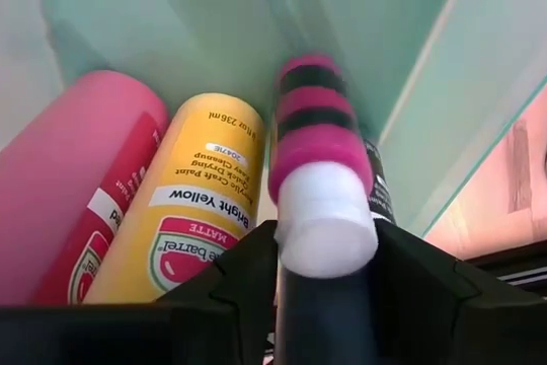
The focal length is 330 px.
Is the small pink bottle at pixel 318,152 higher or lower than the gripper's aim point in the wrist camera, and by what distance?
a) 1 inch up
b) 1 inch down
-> a)
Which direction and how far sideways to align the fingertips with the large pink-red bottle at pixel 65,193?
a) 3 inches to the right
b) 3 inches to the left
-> b)
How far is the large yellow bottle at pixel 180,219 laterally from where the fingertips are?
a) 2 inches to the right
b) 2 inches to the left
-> b)
